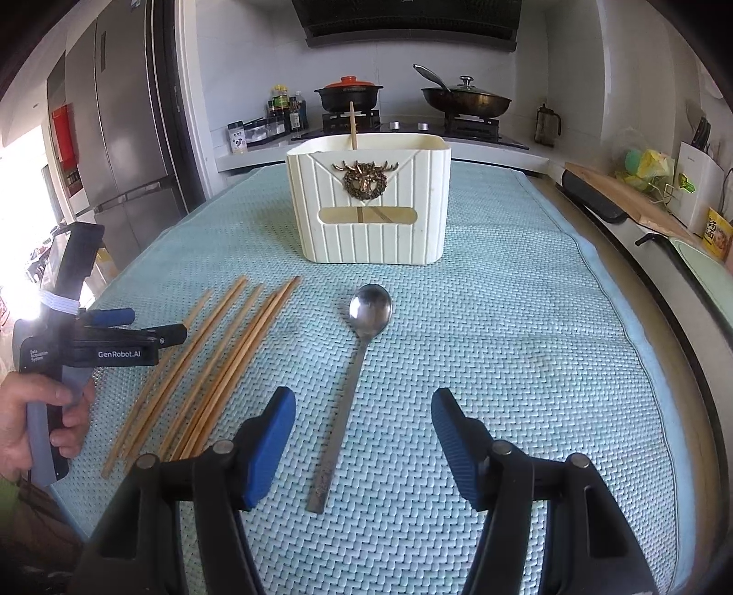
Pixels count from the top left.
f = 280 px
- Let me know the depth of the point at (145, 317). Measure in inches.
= 10.6
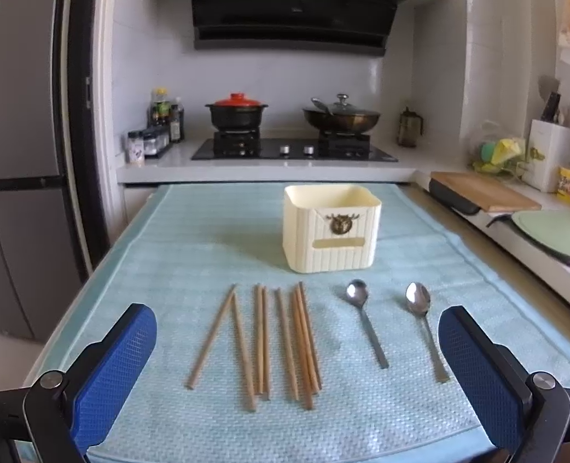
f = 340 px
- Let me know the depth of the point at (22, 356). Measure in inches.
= 45.1
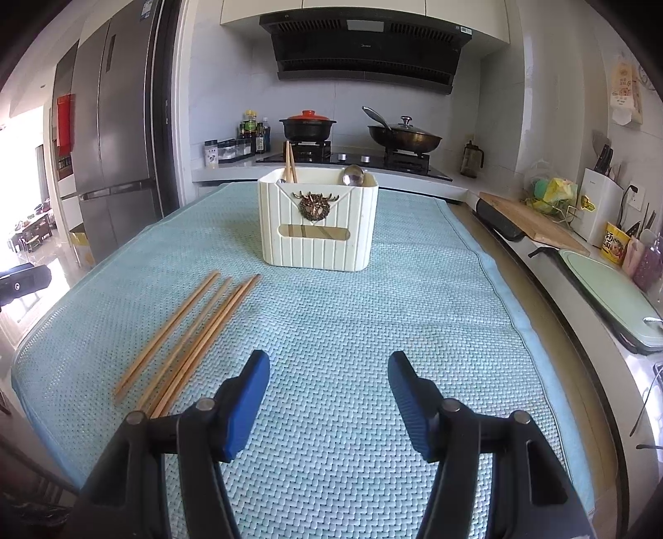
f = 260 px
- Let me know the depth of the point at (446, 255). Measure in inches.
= 16.6
